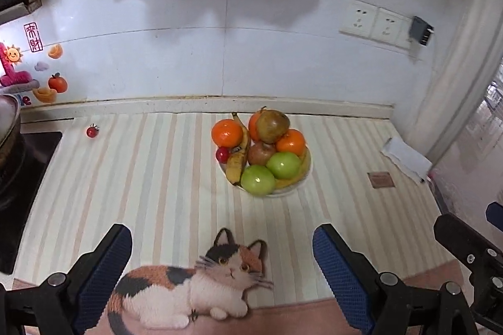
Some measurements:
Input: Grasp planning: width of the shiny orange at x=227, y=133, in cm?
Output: About 6.3 centimeters across.
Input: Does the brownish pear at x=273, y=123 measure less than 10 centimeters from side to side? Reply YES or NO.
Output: YES
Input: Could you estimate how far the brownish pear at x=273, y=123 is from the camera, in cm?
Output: The camera is 46.3 centimeters from the brownish pear at x=273, y=123.
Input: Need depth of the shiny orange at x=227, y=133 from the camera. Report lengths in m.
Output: The depth is 0.515 meters.
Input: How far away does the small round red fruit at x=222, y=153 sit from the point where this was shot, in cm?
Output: It's about 51.4 centimeters away.
